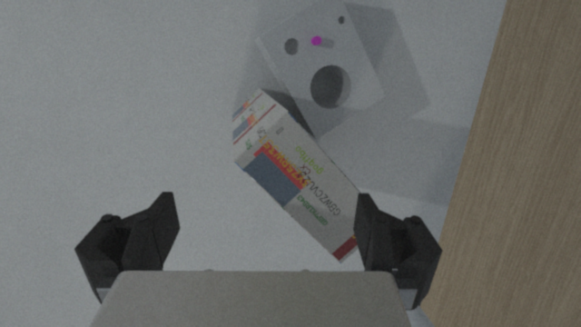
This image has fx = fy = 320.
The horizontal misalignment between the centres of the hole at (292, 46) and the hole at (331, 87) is 6 centimetres.
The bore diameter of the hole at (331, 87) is 4 centimetres.
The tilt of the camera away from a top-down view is 20 deg.
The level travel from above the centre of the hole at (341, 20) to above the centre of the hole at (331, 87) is 6 centimetres.
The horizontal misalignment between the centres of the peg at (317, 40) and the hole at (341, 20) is 3 centimetres.
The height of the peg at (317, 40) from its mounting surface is 1 centimetre.
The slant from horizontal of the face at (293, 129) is 0 deg.
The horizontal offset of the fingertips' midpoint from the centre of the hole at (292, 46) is 10 centimetres.
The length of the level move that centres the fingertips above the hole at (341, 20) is 15 centimetres.
